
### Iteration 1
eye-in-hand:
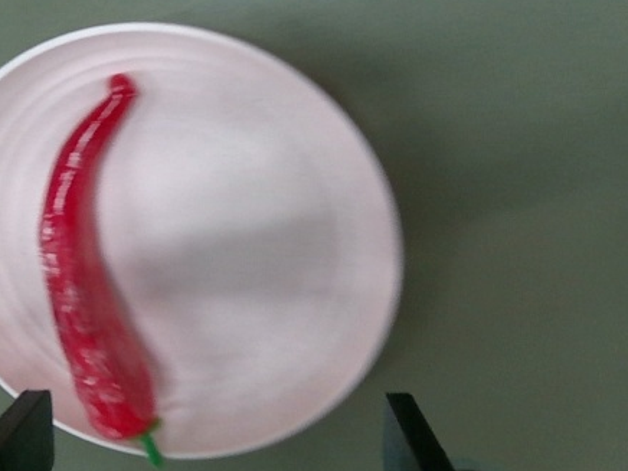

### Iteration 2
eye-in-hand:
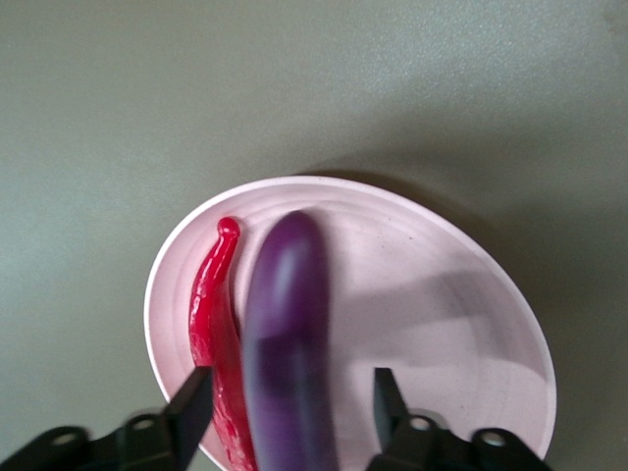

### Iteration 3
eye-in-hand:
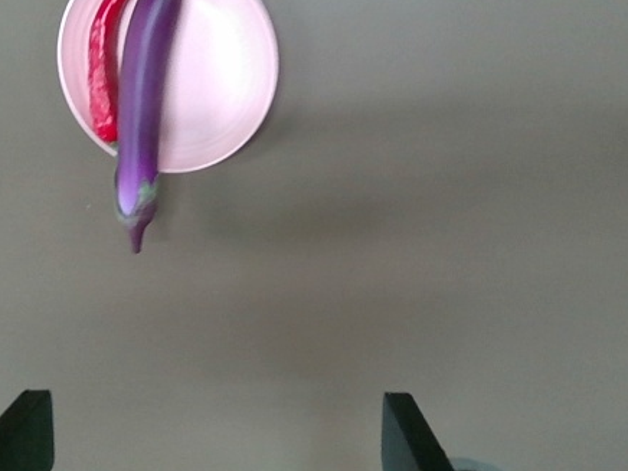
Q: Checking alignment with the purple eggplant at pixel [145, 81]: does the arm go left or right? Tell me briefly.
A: Left, I think.
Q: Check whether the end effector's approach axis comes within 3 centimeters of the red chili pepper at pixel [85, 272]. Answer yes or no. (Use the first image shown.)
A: no
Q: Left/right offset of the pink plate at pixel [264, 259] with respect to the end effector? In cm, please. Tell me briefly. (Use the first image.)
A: 1.4 centimeters right, roughly.
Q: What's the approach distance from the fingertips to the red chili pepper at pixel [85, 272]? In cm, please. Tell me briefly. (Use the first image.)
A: 7.7 centimeters.
